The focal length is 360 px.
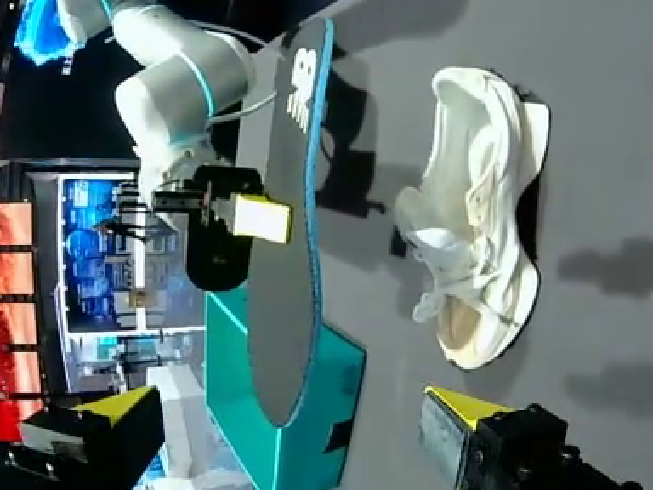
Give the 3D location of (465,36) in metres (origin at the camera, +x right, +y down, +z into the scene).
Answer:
(0.176, -0.261, 0.372)

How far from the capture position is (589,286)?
0.876ft

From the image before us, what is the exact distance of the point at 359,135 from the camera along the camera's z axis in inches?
21.60

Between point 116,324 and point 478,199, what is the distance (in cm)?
652.4

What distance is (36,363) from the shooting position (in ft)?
14.773

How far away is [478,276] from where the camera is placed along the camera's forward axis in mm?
279

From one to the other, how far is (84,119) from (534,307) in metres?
2.299

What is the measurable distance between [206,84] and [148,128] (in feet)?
0.285

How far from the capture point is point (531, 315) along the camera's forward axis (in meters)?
0.319

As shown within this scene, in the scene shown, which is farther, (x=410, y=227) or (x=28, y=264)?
(x=28, y=264)

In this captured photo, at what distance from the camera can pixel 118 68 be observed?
179.0cm

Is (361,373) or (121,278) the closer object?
(361,373)

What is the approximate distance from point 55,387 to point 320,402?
670.0 centimetres

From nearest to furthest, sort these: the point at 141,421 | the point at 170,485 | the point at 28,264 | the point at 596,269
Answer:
the point at 141,421 → the point at 596,269 → the point at 170,485 → the point at 28,264

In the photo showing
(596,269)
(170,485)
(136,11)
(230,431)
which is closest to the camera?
(596,269)

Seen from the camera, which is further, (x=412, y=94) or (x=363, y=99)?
(x=363, y=99)

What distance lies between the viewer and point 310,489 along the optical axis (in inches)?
20.77

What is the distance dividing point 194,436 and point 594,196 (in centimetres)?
502.3

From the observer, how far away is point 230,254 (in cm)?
31.3

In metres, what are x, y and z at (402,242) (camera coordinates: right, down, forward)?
(0.101, -0.004, 0.477)

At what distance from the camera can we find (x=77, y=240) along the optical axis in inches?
199.69

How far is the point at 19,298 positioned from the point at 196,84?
21.428ft

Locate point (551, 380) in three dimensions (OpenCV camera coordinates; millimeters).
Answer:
(227, 131, 290)
